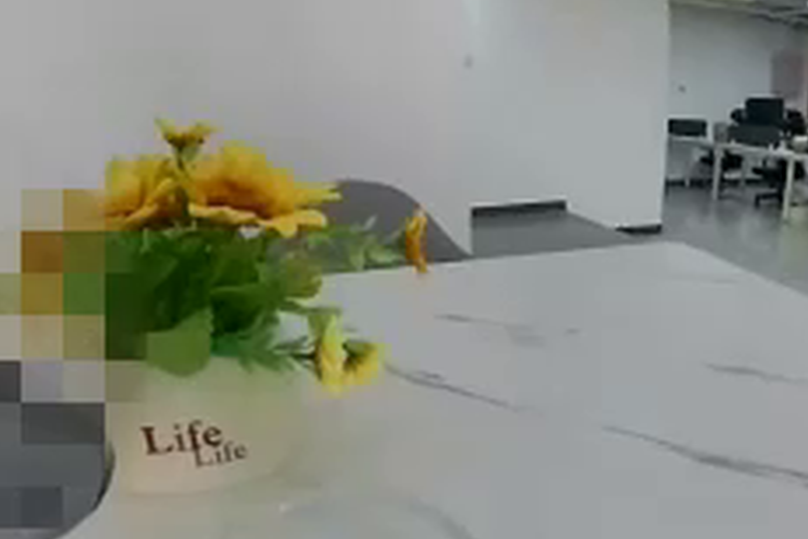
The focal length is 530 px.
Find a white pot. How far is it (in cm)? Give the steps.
Pixel: (225, 425)
Edges: (110, 427), (299, 427)
Size in pixels = 299 − 110 = 189 px
Real size ≈ 9.6 cm
Distance = focal length × real size ÷ size in pixels = 530 × 9.6 ÷ 189 = 26.9 cm
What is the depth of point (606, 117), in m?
3.98
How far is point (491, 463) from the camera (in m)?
0.27
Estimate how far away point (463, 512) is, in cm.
24.2
